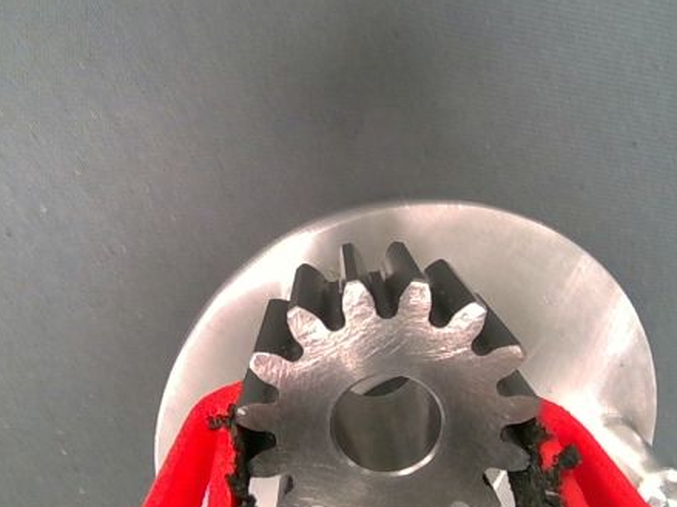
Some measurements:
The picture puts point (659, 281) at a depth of 6.3 inches.
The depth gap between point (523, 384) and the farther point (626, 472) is 2.3 inches.
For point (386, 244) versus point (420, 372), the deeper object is point (386, 244).
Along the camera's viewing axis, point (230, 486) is 2.9 inches out.
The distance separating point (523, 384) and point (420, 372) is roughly 0.6 inches.
